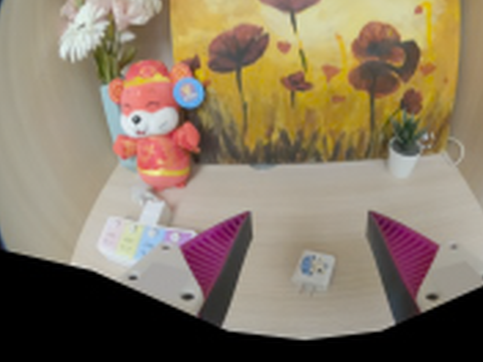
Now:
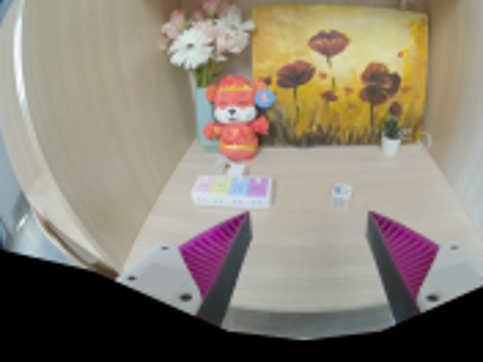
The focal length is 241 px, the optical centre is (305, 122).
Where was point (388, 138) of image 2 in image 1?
[398, 150]
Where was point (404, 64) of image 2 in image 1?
[426, 26]
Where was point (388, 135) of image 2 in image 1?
[398, 146]
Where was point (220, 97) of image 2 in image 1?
[125, 97]
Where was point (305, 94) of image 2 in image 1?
[256, 81]
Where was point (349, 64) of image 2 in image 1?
[331, 26]
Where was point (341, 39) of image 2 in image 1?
out of view
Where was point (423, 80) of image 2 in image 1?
[455, 55]
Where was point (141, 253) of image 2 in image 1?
hidden
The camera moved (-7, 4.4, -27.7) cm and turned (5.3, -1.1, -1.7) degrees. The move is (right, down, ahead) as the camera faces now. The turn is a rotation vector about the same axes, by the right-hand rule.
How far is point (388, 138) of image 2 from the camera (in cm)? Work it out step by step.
In image 1: (398, 150)
Lens distortion: too large to triangulate
Depth by eye ≈ 64.0 cm
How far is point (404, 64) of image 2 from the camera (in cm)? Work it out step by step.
In image 1: (426, 26)
Lens distortion: too large to triangulate
Depth by eye ≈ 62.2 cm
